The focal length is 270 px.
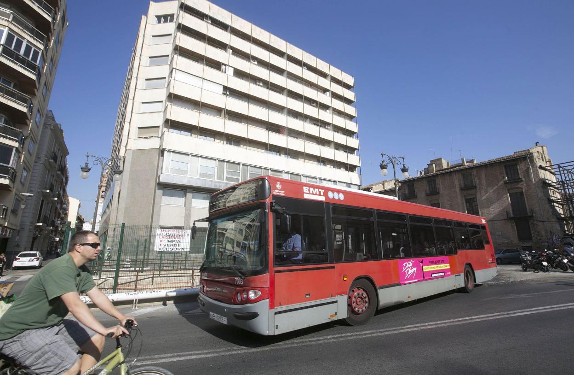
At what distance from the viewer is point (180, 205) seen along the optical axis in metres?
21.3

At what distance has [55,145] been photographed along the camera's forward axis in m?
36.4

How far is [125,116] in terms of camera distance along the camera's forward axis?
89.2 feet

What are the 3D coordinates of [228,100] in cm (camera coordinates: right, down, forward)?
(-547, -820, 2512)

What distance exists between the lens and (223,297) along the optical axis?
492 centimetres

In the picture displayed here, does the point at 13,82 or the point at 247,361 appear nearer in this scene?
the point at 247,361

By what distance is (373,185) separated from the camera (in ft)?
154

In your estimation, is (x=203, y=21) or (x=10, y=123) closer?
(x=10, y=123)

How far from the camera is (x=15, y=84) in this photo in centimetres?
2070

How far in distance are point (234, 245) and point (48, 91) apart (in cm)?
3260

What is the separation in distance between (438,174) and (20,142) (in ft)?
142

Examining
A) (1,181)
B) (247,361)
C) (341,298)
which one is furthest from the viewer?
(1,181)

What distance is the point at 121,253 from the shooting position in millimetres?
10984

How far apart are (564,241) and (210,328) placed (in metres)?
31.9

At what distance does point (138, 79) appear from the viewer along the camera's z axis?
2380 cm

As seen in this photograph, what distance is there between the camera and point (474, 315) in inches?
253

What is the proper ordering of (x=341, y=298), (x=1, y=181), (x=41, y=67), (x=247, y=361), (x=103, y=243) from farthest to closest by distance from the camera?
(x=41, y=67) → (x=1, y=181) → (x=103, y=243) → (x=341, y=298) → (x=247, y=361)

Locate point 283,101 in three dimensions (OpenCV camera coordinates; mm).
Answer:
(-427, -9410, 29156)

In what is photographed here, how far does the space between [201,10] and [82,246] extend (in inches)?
1165

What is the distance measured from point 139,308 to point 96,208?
8430mm

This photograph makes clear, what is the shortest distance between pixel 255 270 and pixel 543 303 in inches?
327

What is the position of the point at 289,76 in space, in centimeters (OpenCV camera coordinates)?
(24, -1311, 3153)

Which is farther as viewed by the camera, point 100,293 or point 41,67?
point 41,67
